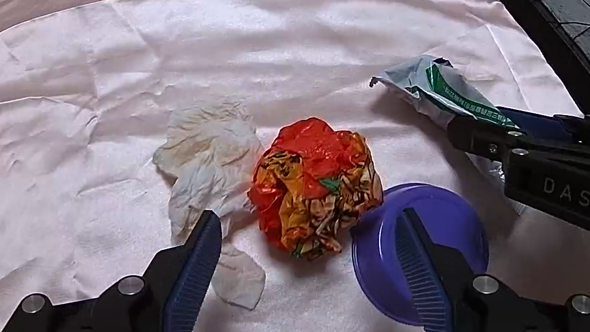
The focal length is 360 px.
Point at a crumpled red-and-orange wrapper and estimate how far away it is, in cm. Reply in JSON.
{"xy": [316, 188], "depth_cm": 13.0}
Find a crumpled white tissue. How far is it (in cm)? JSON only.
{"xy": [207, 152], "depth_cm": 15.4}
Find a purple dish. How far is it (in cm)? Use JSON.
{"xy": [448, 216], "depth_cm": 16.5}
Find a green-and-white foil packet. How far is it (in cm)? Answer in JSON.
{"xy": [432, 90], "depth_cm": 19.6}
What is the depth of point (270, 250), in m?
0.156
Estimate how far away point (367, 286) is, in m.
0.152
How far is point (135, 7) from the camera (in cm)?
22.7
